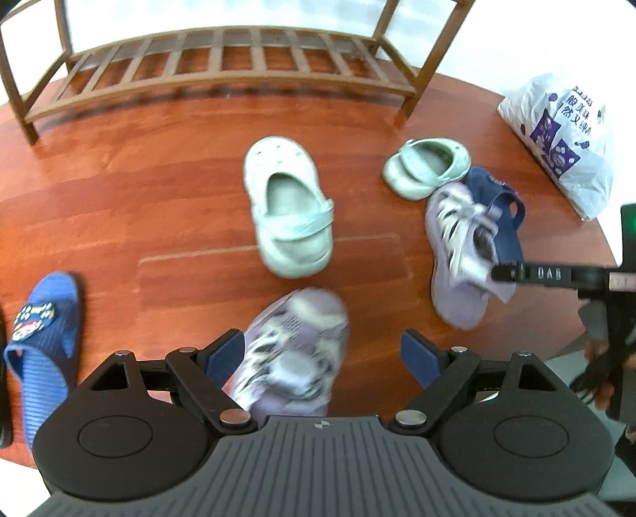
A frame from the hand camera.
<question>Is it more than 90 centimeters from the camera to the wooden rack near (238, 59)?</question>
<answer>No.</answer>
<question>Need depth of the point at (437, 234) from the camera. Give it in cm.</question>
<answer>34 centimeters.</answer>
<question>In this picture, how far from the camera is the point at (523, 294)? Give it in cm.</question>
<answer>37 centimeters.</answer>
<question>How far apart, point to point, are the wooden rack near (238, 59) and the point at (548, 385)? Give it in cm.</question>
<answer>62 centimeters.</answer>
